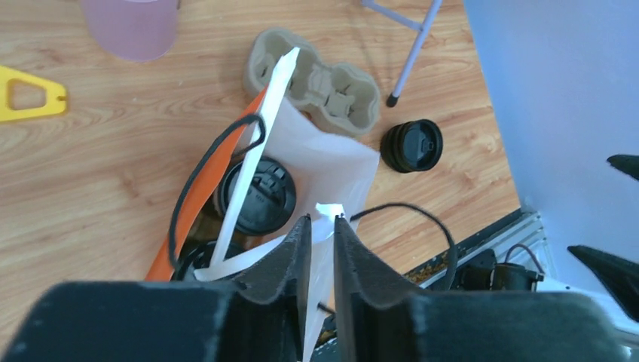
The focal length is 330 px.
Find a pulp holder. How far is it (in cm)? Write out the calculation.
Location: (331, 90)
Edges: (250, 53), (378, 115)
Size in the image = sqrt((378 - 250)**2 + (115 - 53)**2) = 142 px
Real size ~ 21.5 cm
Distance from the camera = focal length * real size / size in the image = 330 * 21.5 / 142 = 50.0 cm
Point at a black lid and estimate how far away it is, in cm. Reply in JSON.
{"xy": [269, 201], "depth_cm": 36.6}
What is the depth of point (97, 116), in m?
0.411
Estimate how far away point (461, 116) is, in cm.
73.3
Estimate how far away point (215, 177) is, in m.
0.217
